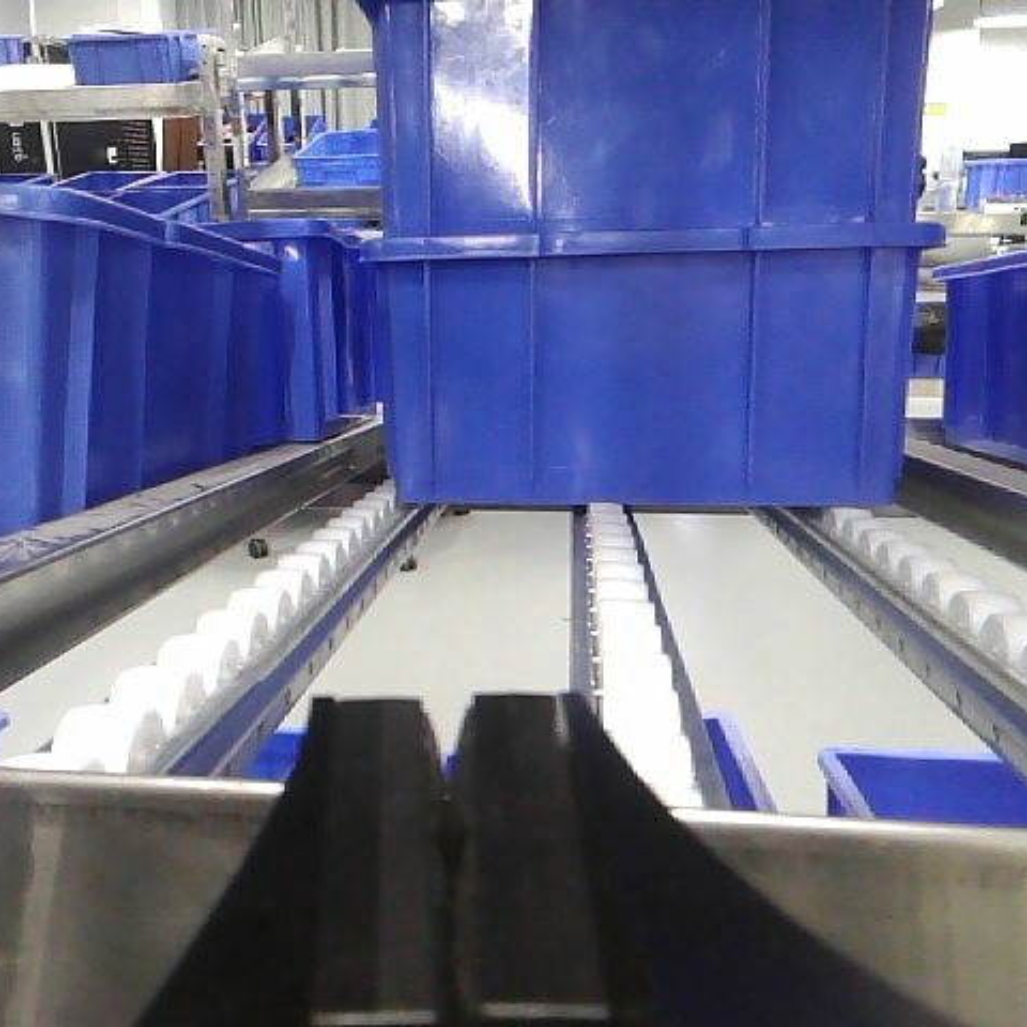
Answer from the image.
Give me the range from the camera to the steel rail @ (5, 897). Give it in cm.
It's about 18 centimetres away.
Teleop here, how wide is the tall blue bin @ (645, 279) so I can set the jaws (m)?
Looks like 0.16 metres.
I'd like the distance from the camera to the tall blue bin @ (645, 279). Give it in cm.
The depth is 62 centimetres.
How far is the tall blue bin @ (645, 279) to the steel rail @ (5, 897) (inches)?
It comes to 20 inches.
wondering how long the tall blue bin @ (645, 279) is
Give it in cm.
33 centimetres, roughly.
